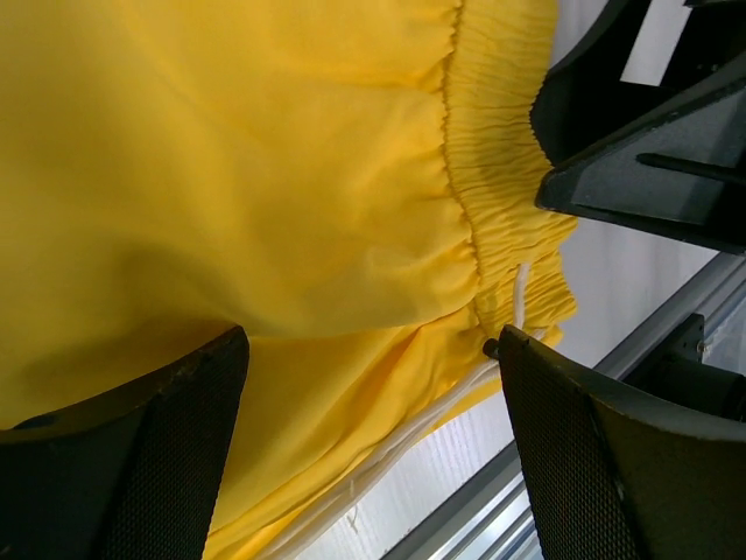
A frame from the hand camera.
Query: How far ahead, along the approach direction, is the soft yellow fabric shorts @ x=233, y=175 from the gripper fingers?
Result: Approximately 0.032 m.
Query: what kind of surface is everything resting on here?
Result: a plain whitish surface
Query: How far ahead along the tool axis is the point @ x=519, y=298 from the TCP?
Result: Approximately 0.062 m.
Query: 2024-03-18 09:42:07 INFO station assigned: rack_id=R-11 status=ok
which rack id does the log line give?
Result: R-11
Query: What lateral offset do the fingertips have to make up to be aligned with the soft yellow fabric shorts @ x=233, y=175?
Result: Left by 0.039 m.
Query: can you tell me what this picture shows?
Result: a close-up of a piece of yellow cloth with a gathered, elastic-looking edge, with black gripper parts around it.
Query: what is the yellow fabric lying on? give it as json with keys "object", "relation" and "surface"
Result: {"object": "yellow fabric", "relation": "on", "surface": "white surface"}
